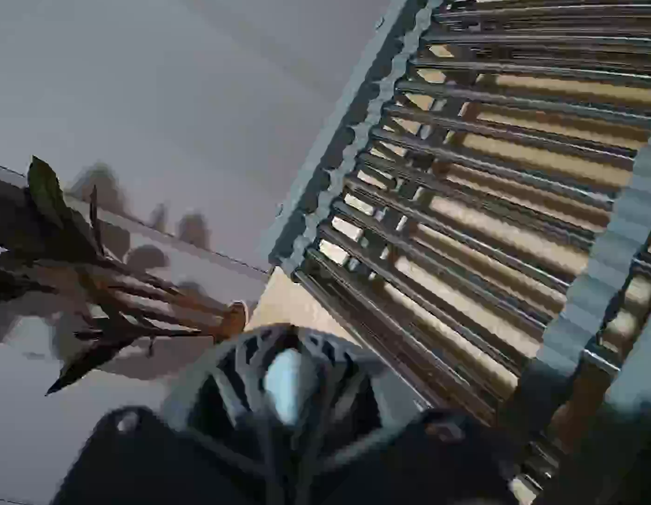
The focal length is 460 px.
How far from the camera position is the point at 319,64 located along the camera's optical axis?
1.607 metres

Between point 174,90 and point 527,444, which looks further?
point 174,90

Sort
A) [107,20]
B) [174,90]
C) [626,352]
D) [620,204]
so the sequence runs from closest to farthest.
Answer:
[620,204]
[626,352]
[107,20]
[174,90]

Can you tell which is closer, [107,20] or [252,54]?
[107,20]

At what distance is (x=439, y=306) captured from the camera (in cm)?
19.6

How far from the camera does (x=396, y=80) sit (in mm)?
268

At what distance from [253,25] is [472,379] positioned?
152.8cm

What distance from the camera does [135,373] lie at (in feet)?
5.204

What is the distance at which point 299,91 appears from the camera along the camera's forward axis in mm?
1778

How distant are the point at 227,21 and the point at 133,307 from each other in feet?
3.497

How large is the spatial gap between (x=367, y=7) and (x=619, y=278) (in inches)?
69.06

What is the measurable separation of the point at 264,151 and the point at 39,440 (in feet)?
4.792

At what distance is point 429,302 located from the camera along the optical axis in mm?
202

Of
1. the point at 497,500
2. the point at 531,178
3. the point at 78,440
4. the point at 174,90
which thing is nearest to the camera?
the point at 497,500

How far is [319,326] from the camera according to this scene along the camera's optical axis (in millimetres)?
381

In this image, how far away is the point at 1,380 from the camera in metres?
1.516

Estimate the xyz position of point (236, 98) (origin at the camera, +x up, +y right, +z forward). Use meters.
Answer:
(0.581, -0.337, 1.662)

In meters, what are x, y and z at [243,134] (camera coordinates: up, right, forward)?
(0.454, -0.317, 1.717)

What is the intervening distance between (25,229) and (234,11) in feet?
3.113

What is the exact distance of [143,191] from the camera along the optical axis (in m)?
1.601

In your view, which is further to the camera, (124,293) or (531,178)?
(124,293)

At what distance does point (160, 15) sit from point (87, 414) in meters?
1.549

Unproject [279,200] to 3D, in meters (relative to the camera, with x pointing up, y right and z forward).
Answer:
(0.211, -0.187, 1.889)
